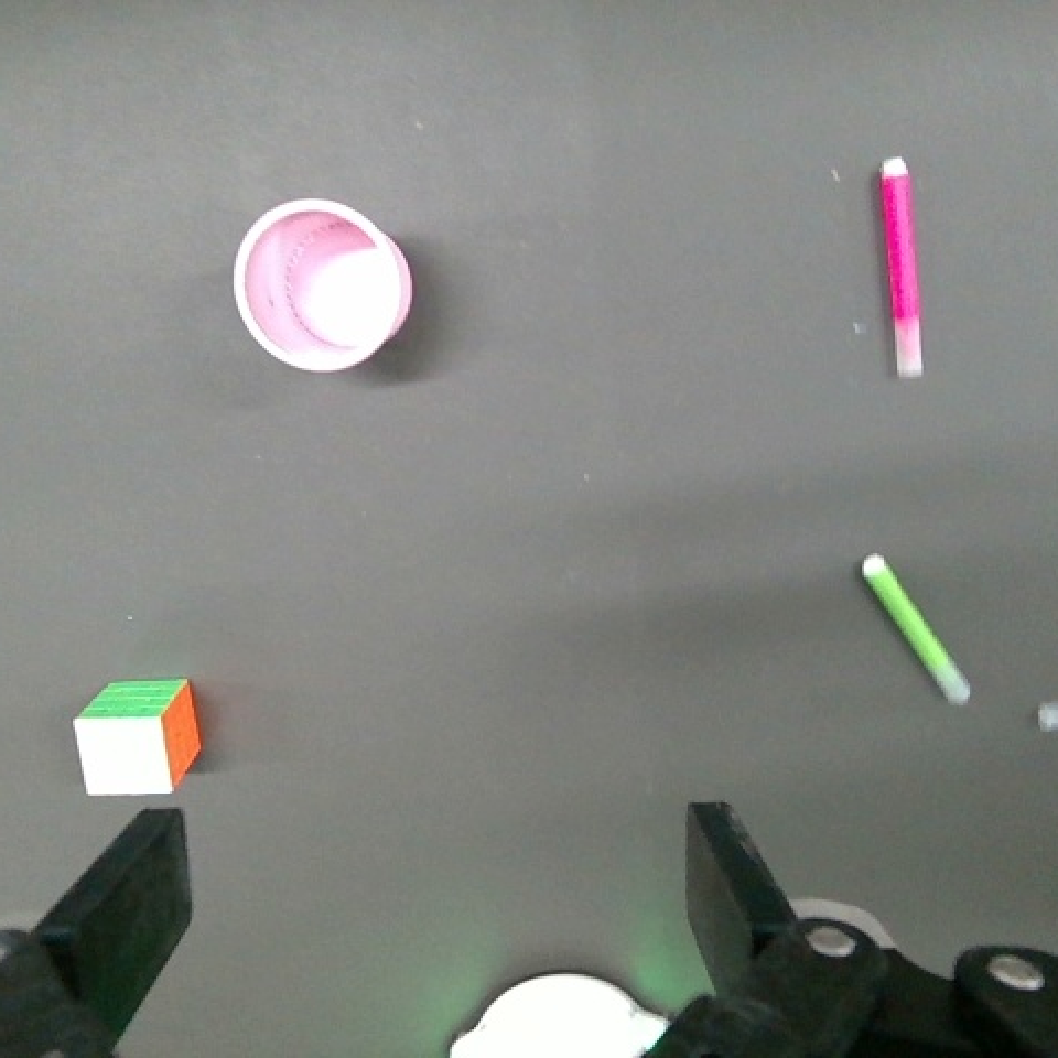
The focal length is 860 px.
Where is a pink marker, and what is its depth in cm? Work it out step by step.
Pixel: (895, 186)
Edges: (893, 159), (912, 375)
Apparent size = sqrt((912 - 893)**2 + (375 - 159)**2) = 217 px
Actual size ~ 13.5 cm
Depth = focal length * actual size / apparent size = 860 * 13.5 / 217 = 53.5 cm
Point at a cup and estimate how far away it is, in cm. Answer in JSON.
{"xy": [322, 287], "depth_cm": 54.8}
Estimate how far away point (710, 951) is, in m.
0.13
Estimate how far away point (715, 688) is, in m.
0.63
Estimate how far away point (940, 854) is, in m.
0.67
